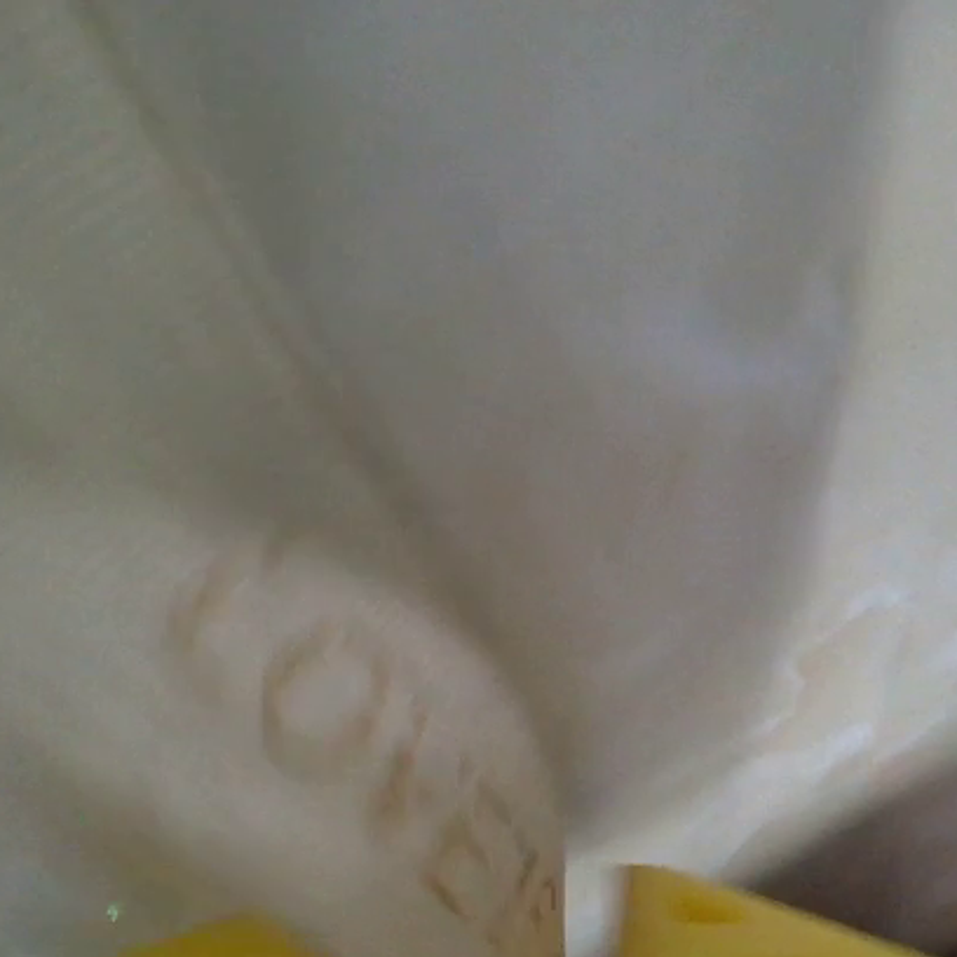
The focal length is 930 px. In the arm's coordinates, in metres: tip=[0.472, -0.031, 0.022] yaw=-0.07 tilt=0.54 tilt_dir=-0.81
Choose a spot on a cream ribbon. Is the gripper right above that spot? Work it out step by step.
Cream ribbon: at (367, 751)
Spot straight below the gripper: (522, 907)
Gap right in the picture ≈ -0.012 m
Gap up in the picture ≈ 0.034 m
Picture right, in the arm's axes = (cos(yaw), sin(yaw)) = (cos(-0.07), sin(-0.07)) = (0.998, -0.070)
Picture up, in the arm's axes = (-sin(yaw), cos(yaw)) = (0.070, 0.998)
Move = gap right * picture right + gap up * picture up = -0.012 * (0.998, -0.070) + 0.034 * (0.070, 0.998) = (-0.010, 0.035) m
Target = tip + move = (0.472, -0.031) + (-0.010, 0.035) = (0.462, 0.004) m
Distance to move = sqrt((-0.010)^2 + 0.035^2) = 0.036 m
Lined up (within 0.02 m)? 0.036 >= 0.02, so no
